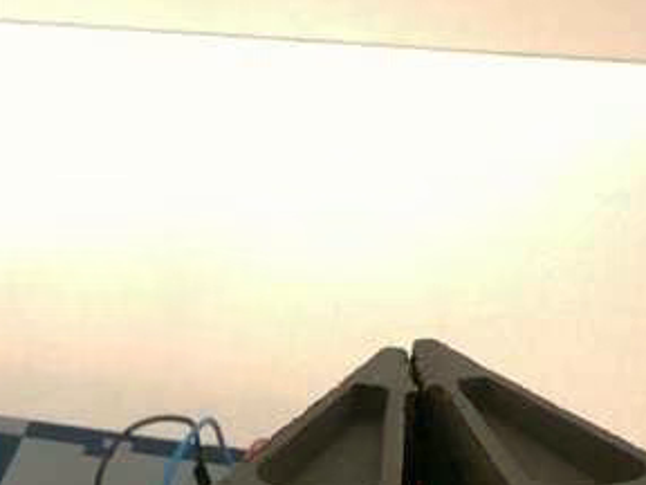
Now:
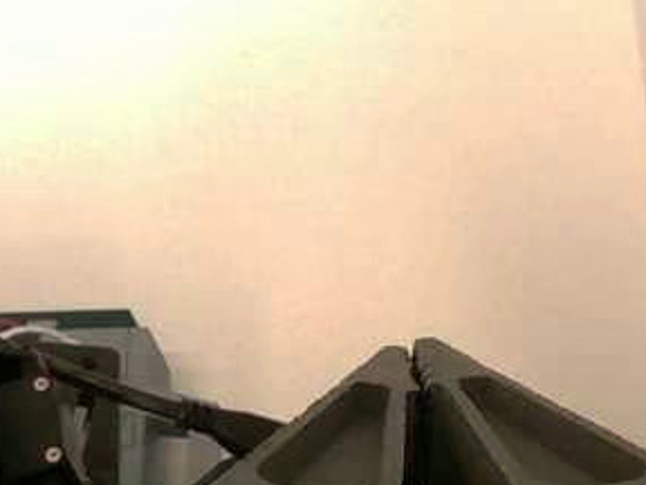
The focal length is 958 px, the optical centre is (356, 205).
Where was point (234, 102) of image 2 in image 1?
[515, 290]
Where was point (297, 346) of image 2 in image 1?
out of view
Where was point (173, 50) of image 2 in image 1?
[459, 235]
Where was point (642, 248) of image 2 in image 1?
out of view
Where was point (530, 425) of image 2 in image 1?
on the gripper
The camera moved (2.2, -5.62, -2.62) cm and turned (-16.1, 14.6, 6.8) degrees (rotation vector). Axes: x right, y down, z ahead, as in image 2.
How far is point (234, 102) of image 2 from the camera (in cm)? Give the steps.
In image 1: (515, 290)
Lens distortion: small
Without the rotation = (515, 290) rotated by (16.1, -14.6, -6.8) degrees = (261, 13)
Shift in y = 13 - 102 = -89 px
Pixels from centre = 13 - 205 = -192 px
Depth = (focal length * move down - pixels from centre * move ahead) / shift = (958 * (-5.62) - (-192) * (-2.62)) / (-89) = (-5383.96 - 503.04) / (-89) = -5887 / (-89) = 66.1 cm
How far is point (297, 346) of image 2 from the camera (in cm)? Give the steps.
In image 1: out of view, so can't triangulate
Depth ~ 58.4 cm
